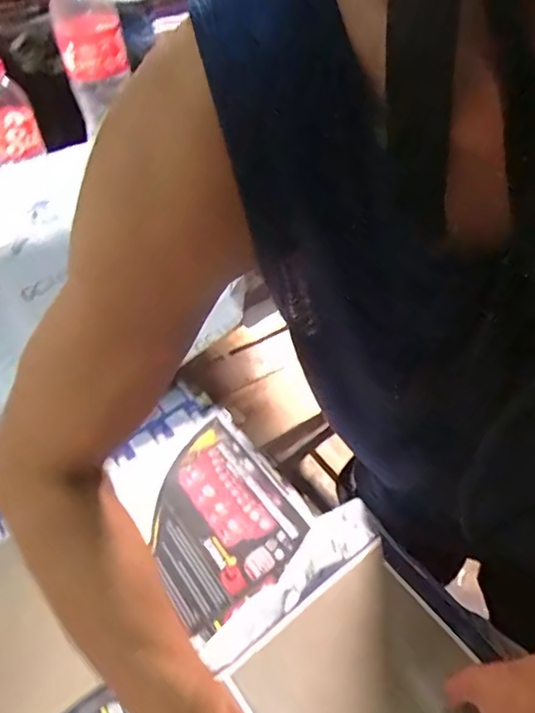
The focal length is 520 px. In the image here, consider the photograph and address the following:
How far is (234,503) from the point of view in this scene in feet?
2.14

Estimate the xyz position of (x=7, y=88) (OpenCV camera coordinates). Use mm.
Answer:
(-315, -326, 615)

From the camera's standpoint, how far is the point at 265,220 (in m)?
0.21

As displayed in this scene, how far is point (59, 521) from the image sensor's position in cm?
32.5

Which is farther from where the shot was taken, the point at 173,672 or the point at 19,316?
the point at 19,316

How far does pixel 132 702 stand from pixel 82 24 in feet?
2.33

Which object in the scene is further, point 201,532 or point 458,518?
point 458,518

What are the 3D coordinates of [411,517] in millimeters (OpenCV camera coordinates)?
(201, 224, 730)

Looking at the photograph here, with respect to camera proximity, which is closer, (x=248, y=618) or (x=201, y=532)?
(x=248, y=618)

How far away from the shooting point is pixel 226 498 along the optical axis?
0.66m

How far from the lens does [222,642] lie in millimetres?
536

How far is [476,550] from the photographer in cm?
74.4

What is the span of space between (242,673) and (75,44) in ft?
2.38

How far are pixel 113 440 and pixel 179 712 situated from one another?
0.534 ft

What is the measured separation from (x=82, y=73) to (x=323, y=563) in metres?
0.67

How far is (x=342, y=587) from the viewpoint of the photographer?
1.752 feet

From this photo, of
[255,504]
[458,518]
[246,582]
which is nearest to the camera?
[246,582]

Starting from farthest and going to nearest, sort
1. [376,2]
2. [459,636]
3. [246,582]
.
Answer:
[246,582], [459,636], [376,2]

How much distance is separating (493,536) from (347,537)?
26.9 centimetres

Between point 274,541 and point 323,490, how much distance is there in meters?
1.01

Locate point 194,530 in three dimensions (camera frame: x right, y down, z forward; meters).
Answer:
(-0.088, 0.210, 0.637)

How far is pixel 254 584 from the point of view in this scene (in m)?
0.58

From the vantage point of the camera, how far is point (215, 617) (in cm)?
56.3
